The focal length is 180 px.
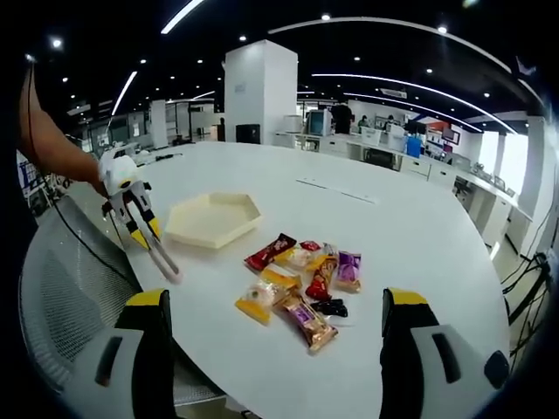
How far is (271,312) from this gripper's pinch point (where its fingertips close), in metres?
0.116

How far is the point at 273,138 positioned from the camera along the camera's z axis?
3.112 m

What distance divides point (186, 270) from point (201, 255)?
4.3cm

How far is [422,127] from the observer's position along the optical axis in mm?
3735

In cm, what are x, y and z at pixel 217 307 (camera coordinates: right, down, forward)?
(-7.9, 13.0, 21.5)

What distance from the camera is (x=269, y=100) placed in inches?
107.58

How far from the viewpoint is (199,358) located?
14.5 centimetres

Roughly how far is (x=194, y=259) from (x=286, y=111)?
3.487 meters

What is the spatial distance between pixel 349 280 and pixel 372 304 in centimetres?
5.2

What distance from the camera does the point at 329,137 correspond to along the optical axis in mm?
2320

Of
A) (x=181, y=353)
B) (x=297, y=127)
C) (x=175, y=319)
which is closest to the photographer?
(x=181, y=353)

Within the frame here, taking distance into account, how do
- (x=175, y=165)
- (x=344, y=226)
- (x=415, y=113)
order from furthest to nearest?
(x=415, y=113)
(x=175, y=165)
(x=344, y=226)

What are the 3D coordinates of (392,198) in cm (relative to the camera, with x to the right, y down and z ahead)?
(40.0, -4.4, 54.7)

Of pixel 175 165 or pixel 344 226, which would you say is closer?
pixel 344 226

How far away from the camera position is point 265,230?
378 mm

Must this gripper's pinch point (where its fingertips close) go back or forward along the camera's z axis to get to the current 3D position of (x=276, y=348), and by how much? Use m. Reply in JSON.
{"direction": "forward", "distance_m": 0.040}

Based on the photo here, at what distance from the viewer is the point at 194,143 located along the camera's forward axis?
5.647 ft

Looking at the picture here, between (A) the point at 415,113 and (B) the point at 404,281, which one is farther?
(A) the point at 415,113

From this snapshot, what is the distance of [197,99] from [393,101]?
692.6 centimetres

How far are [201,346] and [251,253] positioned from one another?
18.2 centimetres

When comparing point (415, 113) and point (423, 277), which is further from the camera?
point (415, 113)

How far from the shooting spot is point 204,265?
0.929 ft

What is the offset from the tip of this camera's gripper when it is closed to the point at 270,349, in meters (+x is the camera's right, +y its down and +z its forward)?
(-0.019, 0.102, 0.039)

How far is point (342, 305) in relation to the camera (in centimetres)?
21.2

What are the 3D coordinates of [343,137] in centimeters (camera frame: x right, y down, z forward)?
(98.9, -109.5, 245.2)

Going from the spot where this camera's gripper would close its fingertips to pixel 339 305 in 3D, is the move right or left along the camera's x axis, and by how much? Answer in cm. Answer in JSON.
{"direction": "right", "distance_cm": 7.1}

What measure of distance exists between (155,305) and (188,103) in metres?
7.213
